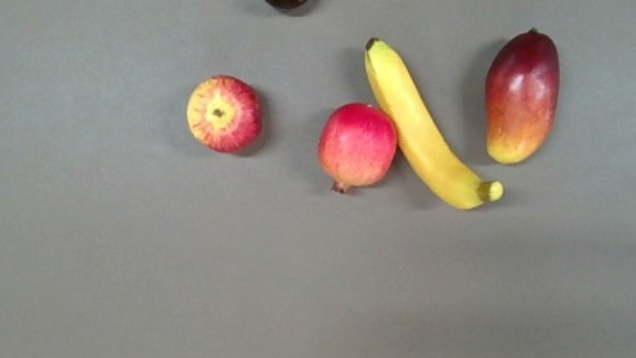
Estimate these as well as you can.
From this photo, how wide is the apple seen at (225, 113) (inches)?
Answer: 2.8 in
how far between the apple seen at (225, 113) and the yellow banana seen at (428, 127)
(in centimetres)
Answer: 19.4 cm
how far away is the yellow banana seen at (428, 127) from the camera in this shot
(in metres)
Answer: 0.571 m
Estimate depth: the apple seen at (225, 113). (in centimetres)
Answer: 55.1 cm
